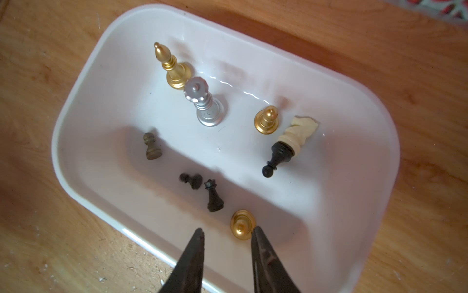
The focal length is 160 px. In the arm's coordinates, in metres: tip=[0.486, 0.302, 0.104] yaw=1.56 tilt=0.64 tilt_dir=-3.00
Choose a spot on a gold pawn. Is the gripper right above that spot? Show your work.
Gold pawn: at (241, 225)
Going straight down, the gripper lands at: (237, 207)
Gap right in the image ≈ 0.005 m
Gap up in the image ≈ -0.013 m
Image right, in the arm's axes = (cos(yaw), sin(yaw)) = (cos(1.56), sin(1.56)) = (0.011, 1.000)
Image up, in the arm's axes = (-sin(yaw), cos(yaw)) = (-1.000, 0.011)
Move = gap right · image right + gap up · image up = 0.005 · (0.011, 1.000) + (-0.013) · (-1.000, 0.011) = (0.013, 0.005) m
New position = tip + move = (0.486, 0.302) + (0.013, 0.005) = (0.499, 0.307) m
Distance to move = √(0.013² + 0.005²) = 0.014 m
Lined up (within 0.02 m)? 0.014 < 0.02, so yes
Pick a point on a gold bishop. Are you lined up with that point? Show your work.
Gold bishop: at (172, 68)
Going straight down, the gripper lands at: (237, 207)
Gap right in the image ≈ -0.065 m
Gap up in the image ≈ 0.131 m
Image right, in the arm's axes = (cos(yaw), sin(yaw)) = (cos(1.56), sin(1.56)) = (0.011, 1.000)
Image up, in the arm's axes = (-sin(yaw), cos(yaw)) = (-1.000, 0.011)
Move = gap right · image right + gap up · image up = -0.065 · (0.011, 1.000) + 0.131 · (-1.000, 0.011) = (-0.132, -0.064) m
New position = tip + move = (0.486, 0.302) + (-0.132, -0.064) = (0.354, 0.238) m
Distance to move = √((-0.132)² + (-0.064)²) = 0.147 m
Lined up (within 0.02 m)? 0.147 ≥ 0.02, so no
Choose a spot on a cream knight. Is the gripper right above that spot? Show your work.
Cream knight: at (296, 137)
Going straight down, the gripper lands at: (237, 207)
Gap right in the image ≈ 0.058 m
Gap up in the image ≈ 0.067 m
Image right, in the arm's axes = (cos(yaw), sin(yaw)) = (cos(1.56), sin(1.56)) = (0.011, 1.000)
Image up, in the arm's axes = (-sin(yaw), cos(yaw)) = (-1.000, 0.011)
Move = gap right · image right + gap up · image up = 0.058 · (0.011, 1.000) + 0.067 · (-1.000, 0.011) = (-0.066, 0.059) m
New position = tip + move = (0.486, 0.302) + (-0.066, 0.059) = (0.420, 0.361) m
Distance to move = √((-0.066)² + 0.059²) = 0.089 m
Lined up (within 0.02 m)? 0.089 ≥ 0.02, so no
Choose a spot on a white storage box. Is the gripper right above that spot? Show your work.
White storage box: at (83, 106)
Going straight down, the gripper lands at: (237, 207)
Gap right in the image ≈ -0.136 m
Gap up in the image ≈ 0.087 m
Image right, in the arm's axes = (cos(yaw), sin(yaw)) = (cos(1.56), sin(1.56)) = (0.011, 1.000)
Image up, in the arm's axes = (-sin(yaw), cos(yaw)) = (-1.000, 0.011)
Move = gap right · image right + gap up · image up = -0.136 · (0.011, 1.000) + 0.087 · (-1.000, 0.011) = (-0.088, -0.135) m
New position = tip + move = (0.486, 0.302) + (-0.088, -0.135) = (0.398, 0.167) m
Distance to move = √((-0.088)² + (-0.135)²) = 0.161 m
Lined up (within 0.02 m)? 0.161 ≥ 0.02, so no
